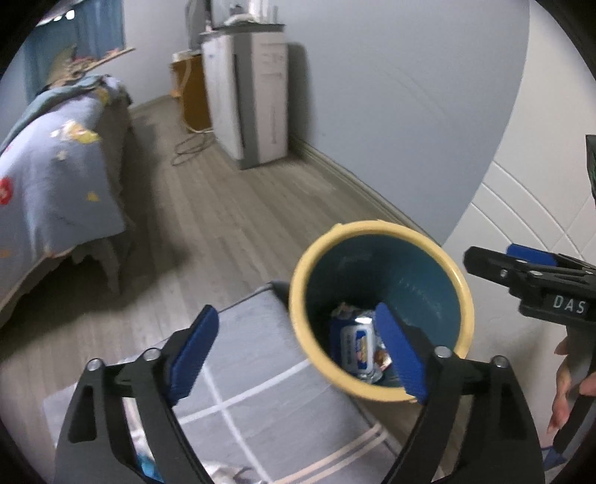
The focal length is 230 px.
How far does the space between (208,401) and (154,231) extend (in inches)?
25.87

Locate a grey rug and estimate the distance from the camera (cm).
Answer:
(253, 372), 23.3 cm

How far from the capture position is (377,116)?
1.808 ft

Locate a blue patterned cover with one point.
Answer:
(56,179)

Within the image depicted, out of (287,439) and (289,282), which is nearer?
(287,439)

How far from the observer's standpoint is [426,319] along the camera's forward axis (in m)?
0.35

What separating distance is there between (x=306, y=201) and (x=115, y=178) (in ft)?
2.53

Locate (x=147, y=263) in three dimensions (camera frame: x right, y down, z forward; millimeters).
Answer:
(-466, 54, 594)

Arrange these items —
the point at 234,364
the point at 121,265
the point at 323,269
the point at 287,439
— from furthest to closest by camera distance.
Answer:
the point at 121,265 > the point at 323,269 > the point at 234,364 > the point at 287,439

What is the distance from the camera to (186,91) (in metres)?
0.98

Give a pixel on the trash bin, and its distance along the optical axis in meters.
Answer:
(376, 387), 0.193 meters

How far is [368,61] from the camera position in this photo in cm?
46.0

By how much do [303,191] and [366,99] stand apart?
39.4cm

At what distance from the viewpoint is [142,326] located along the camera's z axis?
1.540ft

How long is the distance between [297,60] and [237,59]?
25.3cm

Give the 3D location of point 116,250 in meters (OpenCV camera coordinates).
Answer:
(-0.559, 0.014, 0.540)

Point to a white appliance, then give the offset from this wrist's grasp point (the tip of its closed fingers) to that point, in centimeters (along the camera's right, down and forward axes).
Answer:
(250, 104), offset (-17.7, -55.1, 58.1)

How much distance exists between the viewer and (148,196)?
2.636ft

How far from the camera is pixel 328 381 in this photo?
22.7 centimetres

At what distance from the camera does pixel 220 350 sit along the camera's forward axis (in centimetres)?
24.7

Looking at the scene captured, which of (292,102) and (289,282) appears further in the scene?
(292,102)
